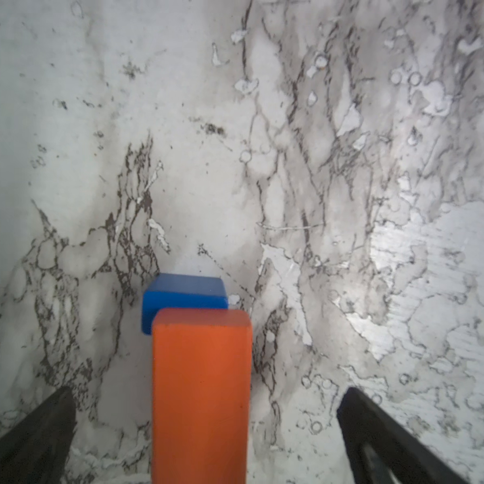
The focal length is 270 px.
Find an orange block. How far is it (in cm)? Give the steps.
Pixel: (201, 377)
Opposite edges: (152, 395), (249, 395)
Apparent span = 249 − 152 = 97 px
True span ≈ 2.8 cm
Distance from the camera = focal length × true span / apparent span = 270 × 2.8 / 97 = 7.8 cm
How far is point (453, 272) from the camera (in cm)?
12.2
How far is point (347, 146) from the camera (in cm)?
11.7
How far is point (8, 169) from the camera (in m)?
0.118
